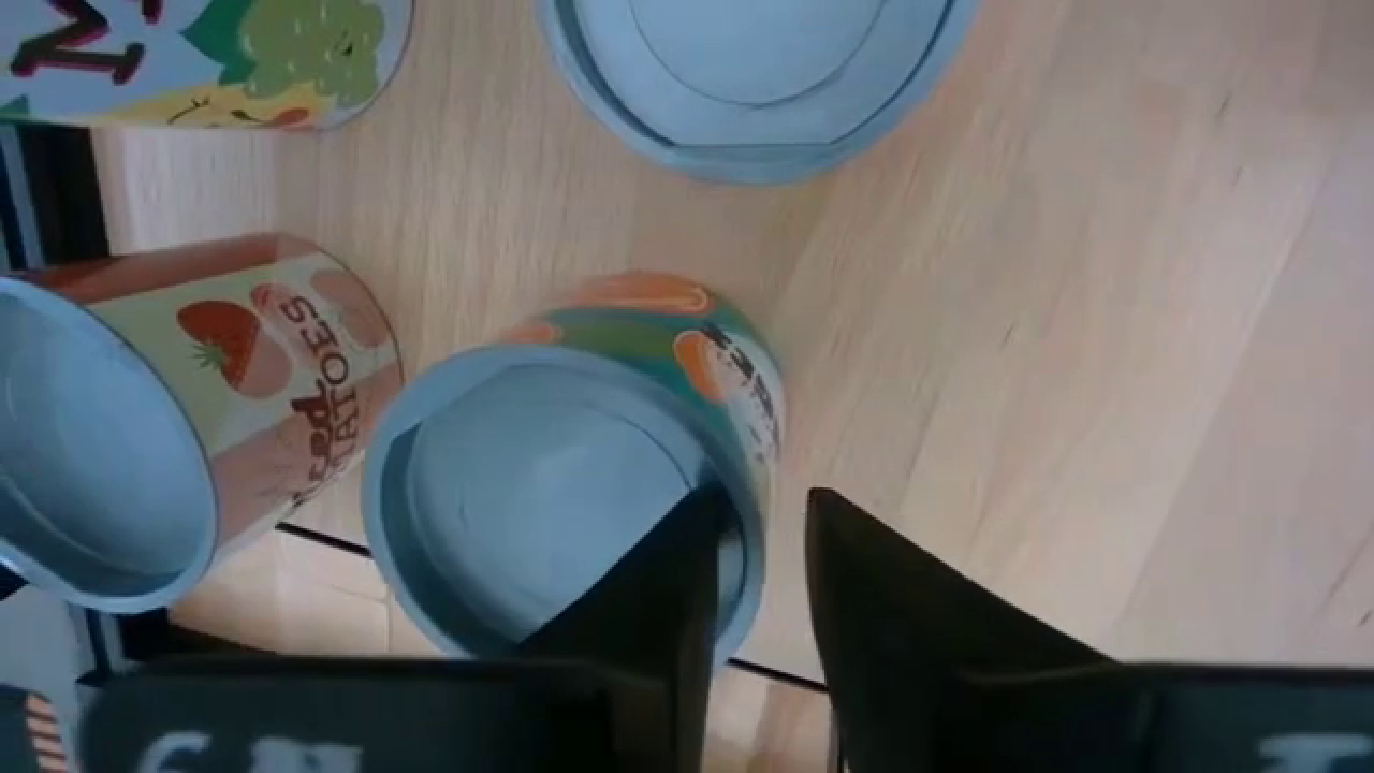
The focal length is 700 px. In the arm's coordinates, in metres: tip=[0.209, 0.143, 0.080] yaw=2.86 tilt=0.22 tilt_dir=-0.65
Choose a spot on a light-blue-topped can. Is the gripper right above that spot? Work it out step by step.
Light-blue-topped can: at (554, 432)
Going straight down, the gripper lands at: (757, 514)
Gap right in the picture ≈ -0.032 m
Gap up in the picture ≈ 0.013 m
Picture right, in the arm's axes = (cos(yaw), sin(yaw)) = (cos(2.86), sin(2.86)) = (-0.961, 0.278)
Picture up, in the arm's axes = (-sin(yaw), cos(yaw)) = (-0.278, -0.961)
Move = gap right × picture right + gap up × picture up = -0.032 × (-0.961, 0.278) + 0.013 × (-0.278, -0.961) = (0.027, -0.021) m
Target = tip + move = (0.209, 0.143) + (0.027, -0.021) = (0.236, 0.122) m
Distance to move = √(0.027² + (-0.021)²) = 0.034 m
Lined up (within 0.02 m)? 0.034 ≥ 0.02, so no
